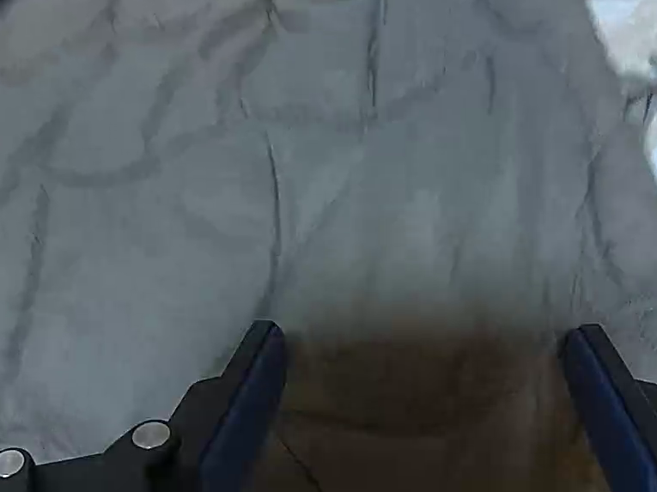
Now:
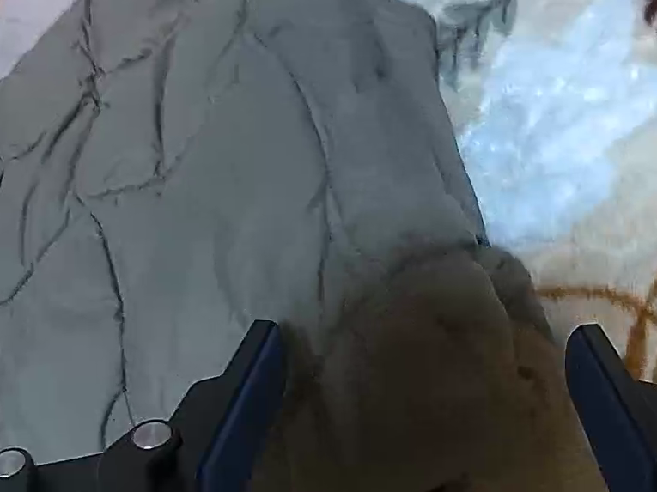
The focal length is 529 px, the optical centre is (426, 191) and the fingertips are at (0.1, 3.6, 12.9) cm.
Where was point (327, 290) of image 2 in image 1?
[584, 293]
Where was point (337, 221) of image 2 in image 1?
[591, 235]
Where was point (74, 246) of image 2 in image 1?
[230, 154]
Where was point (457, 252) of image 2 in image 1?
out of view
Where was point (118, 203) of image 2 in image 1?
[302, 130]
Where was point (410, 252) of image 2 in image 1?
[651, 283]
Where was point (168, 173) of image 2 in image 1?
[374, 120]
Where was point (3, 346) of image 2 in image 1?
[83, 230]
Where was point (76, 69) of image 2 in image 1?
out of view
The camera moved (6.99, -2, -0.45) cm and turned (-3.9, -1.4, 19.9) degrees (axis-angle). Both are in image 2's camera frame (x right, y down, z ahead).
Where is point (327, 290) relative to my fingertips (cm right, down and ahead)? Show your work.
Match in image 1: (584, 293)
Lens distortion: small
Corrected for the turn = (584, 293) rotated by (3.9, 1.4, -19.9) degrees = (616, 196)
Shift in x = 616 - 327 = 289 px
Pixels from centre = 616 - 426 = 190 px
Depth = (focal length * move right - pixels from centre * move ahead) / shift = (529 * 6.99 - 190 * (-0.45)) / 289 = (3697.71 - (-85.5)) / 289 = 3783.21 / 289 = 13.1 cm
Right of the camera = (x - centre x) * depth / focal length = (327 - 426) * 13.1 / 529 = -2.5 cm
Down from the camera = (y - centre y) * depth / focal length = (290 - 191) * 13.1 / 529 = 2.5 cm
From the fingertips = (right, down, depth) - fingertips = (-2.5, 2.5, 13.1) - (0.1, 3.6, 12.9) = (-2.6, -1.1, 0.2) cm
If I closed now, would that point be between the fingertips? maybe
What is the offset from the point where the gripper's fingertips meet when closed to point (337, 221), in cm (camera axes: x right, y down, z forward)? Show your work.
Match in image 1: (591, 235)
Lens distortion: small
Corrected for the turn = (591, 235) rotated by (3.9, 1.4, -19.9) degrees = (604, 138)
Shift in x = 604 - 337 = 267 px
Pixels from centre = 604 - 426 = 178 px
Depth = (focal length * move right - pixels from centre * move ahead) / shift = (529 * 6.99 - 178 * (-0.45)) / 267 = (3697.71 - (-80.1)) / 267 = 3777.81 / 267 = 14.1 cm
Right of the camera = (x - centre x) * depth / focal length = (337 - 426) * 14.1 / 529 = -2.4 cm
Down from the camera = (y - centre y) * depth / focal length = (221 - 191) * 14.1 / 529 = 0.8 cm
From the fingertips = (right, down, depth) - fingertips = (-2.4, 0.8, 14.1) - (0.1, 3.6, 12.9) = (-2.5, -2.8, 1.2) cm
If I closed now, would that point be between the fingertips? no
